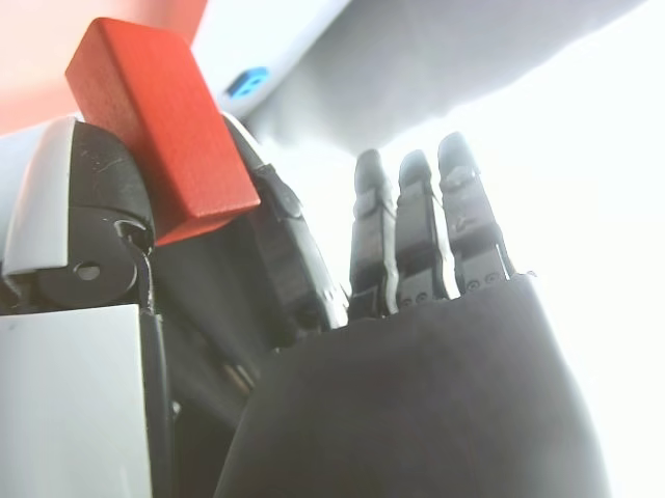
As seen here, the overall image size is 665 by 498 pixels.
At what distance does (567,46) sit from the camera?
0.760ft

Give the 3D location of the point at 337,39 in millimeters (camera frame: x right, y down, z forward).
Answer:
(-17, -209, 317)

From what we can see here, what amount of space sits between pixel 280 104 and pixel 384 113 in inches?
5.70

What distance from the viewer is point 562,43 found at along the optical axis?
23.1 centimetres

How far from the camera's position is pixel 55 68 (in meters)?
0.158

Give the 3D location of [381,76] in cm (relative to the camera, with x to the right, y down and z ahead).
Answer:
(2.5, -17.8, 32.3)

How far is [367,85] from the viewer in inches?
13.35

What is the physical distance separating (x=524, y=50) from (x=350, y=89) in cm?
16.9

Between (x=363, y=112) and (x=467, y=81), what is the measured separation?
0.119 metres

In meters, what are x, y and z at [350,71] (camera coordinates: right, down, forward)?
(-0.005, -0.191, 0.336)

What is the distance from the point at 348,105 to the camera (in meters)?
0.369

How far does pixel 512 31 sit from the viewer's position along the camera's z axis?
238 millimetres

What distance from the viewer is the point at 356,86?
0.347 m

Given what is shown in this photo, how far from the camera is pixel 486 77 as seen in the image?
272 millimetres

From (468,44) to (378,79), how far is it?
0.093 m

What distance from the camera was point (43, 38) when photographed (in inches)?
5.44

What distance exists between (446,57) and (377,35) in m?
0.064
